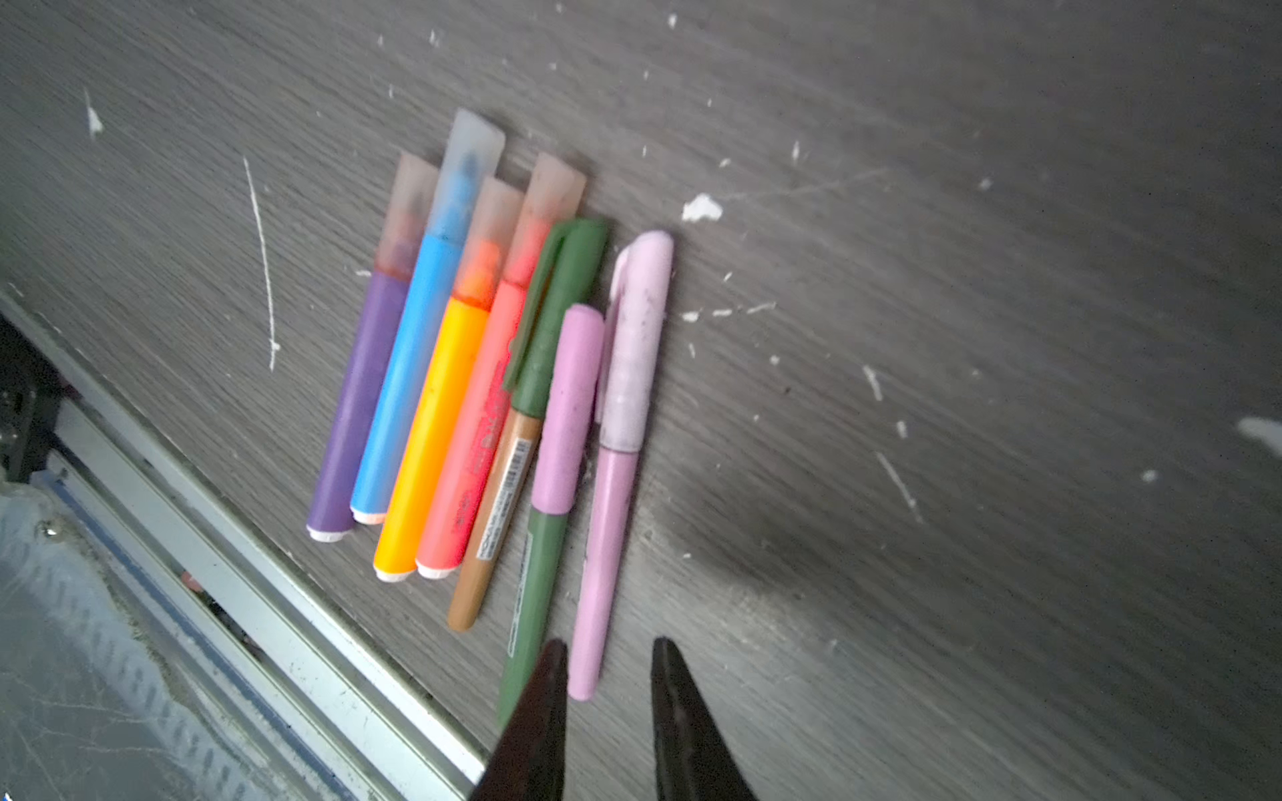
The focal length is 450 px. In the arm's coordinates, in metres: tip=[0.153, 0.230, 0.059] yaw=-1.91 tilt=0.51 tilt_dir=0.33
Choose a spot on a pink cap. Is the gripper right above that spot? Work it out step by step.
Pink cap: at (569, 409)
Going straight down, the gripper lands at: (674, 567)
Offset right in the picture ≈ -0.027 m
Offset up in the picture ≈ 0.047 m
Picture right, in the arm's axes = (cos(yaw), sin(yaw)) = (cos(-1.91), sin(-1.91)) = (-0.333, -0.943)
Picture up, in the arm's axes = (-sin(yaw), cos(yaw)) = (0.943, -0.333)
Move = offset right × picture right + offset up × picture up = -0.027 × (-0.333, -0.943) + 0.047 × (0.943, -0.333) = (0.053, 0.010) m
Target = tip + move = (0.153, 0.230) + (0.053, 0.010) = (0.206, 0.240) m
Distance to move = √(0.053² + 0.010²) = 0.054 m
Lined up (within 0.02 m)? 0.054 ≥ 0.02, so no
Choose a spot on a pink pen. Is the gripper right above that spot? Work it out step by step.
Pink pen: at (611, 541)
Going straight down, the gripper lands at: (674, 567)
Offset right in the picture ≈ -0.017 m
Offset up in the picture ≈ 0.009 m
Picture right, in the arm's axes = (cos(yaw), sin(yaw)) = (cos(-1.91), sin(-1.91)) = (-0.333, -0.943)
Picture up, in the arm's axes = (-sin(yaw), cos(yaw)) = (0.943, -0.333)
Move = offset right × picture right + offset up × picture up = -0.017 × (-0.333, -0.943) + 0.009 × (0.943, -0.333) = (0.014, 0.013) m
Target = tip + move = (0.153, 0.230) + (0.014, 0.013) = (0.167, 0.243) m
Distance to move = √(0.014² + 0.013²) = 0.019 m
Lined up (within 0.02 m)? 0.019 < 0.02, so yes
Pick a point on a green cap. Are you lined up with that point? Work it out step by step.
Green cap: at (562, 311)
Going straight down, the gripper lands at: (674, 567)
Offset right in the picture ≈ -0.032 m
Offset up in the picture ≈ 0.073 m
Picture right, in the arm's axes = (cos(yaw), sin(yaw)) = (cos(-1.91), sin(-1.91)) = (-0.333, -0.943)
Picture up, in the arm's axes = (-sin(yaw), cos(yaw)) = (0.943, -0.333)
Move = offset right × picture right + offset up × picture up = -0.032 × (-0.333, -0.943) + 0.073 × (0.943, -0.333) = (0.079, 0.006) m
Target = tip + move = (0.153, 0.230) + (0.079, 0.006) = (0.232, 0.236) m
Distance to move = √(0.079² + 0.006²) = 0.079 m
Lined up (within 0.02 m)? 0.079 ≥ 0.02, so no
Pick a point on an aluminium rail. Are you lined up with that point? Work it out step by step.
Aluminium rail: at (228, 555)
Going straight down, the gripper lands at: (674, 567)
Offset right in the picture ≈ -0.204 m
Offset up in the picture ≈ -0.023 m (as if seen from straight overhead; perspective puts the point's pixel above the landing spot)
Picture right, in the arm's axes = (cos(yaw), sin(yaw)) = (cos(-1.91), sin(-1.91)) = (-0.333, -0.943)
Picture up, in the arm's axes = (-sin(yaw), cos(yaw)) = (0.943, -0.333)
Move = offset right × picture right + offset up × picture up = -0.204 × (-0.333, -0.943) + (-0.023) × (0.943, -0.333) = (0.046, 0.200) m
Target = tip + move = (0.153, 0.230) + (0.046, 0.200) = (0.199, 0.430) m
Distance to move = √(0.046² + 0.200²) = 0.205 m
Lined up (within 0.02 m)? 0.205 ≥ 0.02, so no
